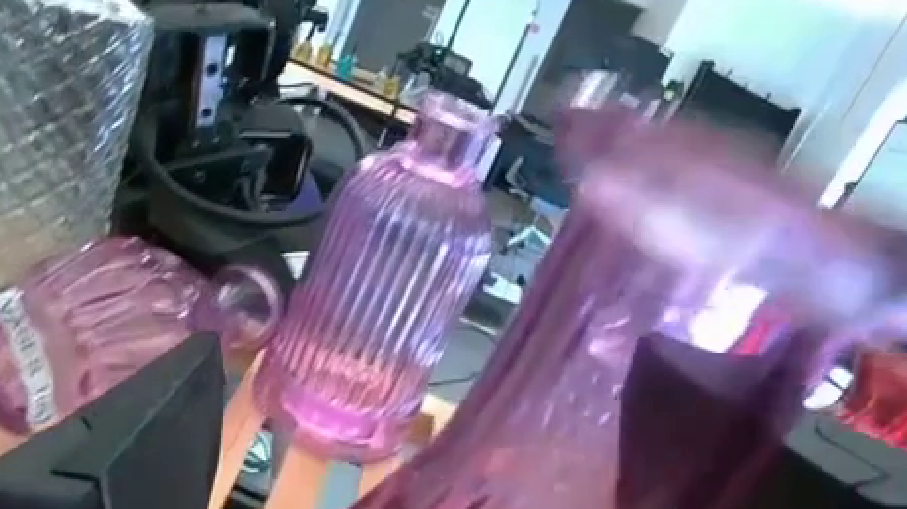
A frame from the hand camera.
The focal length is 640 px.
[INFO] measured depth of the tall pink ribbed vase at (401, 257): 21.1 centimetres
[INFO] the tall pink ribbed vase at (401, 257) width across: 5.5 centimetres
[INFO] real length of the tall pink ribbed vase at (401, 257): 13.2 centimetres
